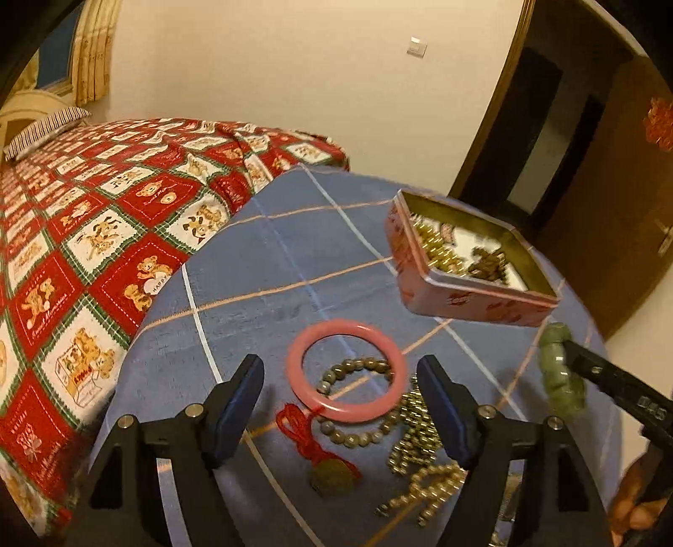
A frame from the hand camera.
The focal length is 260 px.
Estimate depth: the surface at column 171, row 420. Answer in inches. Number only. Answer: 2.5
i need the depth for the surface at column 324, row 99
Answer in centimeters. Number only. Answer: 111.6
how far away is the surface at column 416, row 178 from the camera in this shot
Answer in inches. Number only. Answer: 51.6
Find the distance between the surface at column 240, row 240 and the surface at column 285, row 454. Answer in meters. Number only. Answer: 0.176
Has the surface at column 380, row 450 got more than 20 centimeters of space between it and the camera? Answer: No.
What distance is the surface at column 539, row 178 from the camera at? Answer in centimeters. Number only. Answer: 219.9
